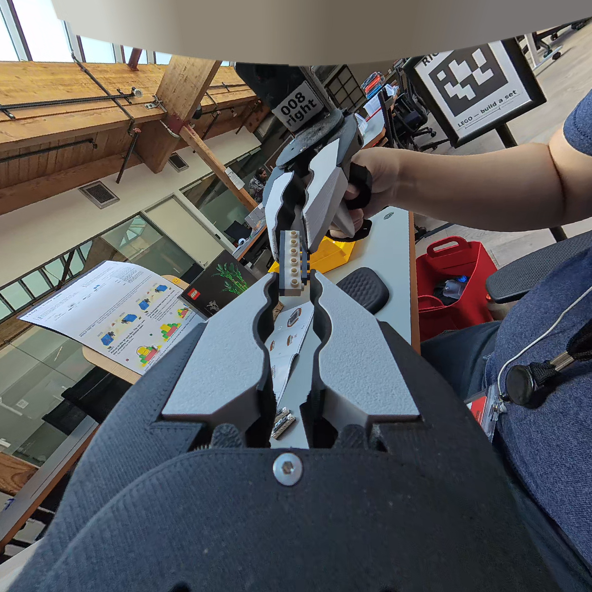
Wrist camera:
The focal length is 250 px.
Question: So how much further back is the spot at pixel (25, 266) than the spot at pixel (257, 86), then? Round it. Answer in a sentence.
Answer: The depth of the spot at pixel (25, 266) exceeds that of the spot at pixel (257, 86) by 311 cm.

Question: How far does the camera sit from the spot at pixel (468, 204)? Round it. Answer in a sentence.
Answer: The camera sees the spot at pixel (468, 204) at a depth of 31 cm.

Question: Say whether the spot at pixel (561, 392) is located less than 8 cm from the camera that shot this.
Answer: no

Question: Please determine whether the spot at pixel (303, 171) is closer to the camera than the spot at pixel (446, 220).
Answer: yes

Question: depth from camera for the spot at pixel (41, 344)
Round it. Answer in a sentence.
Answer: The depth of the spot at pixel (41, 344) is 321 cm.

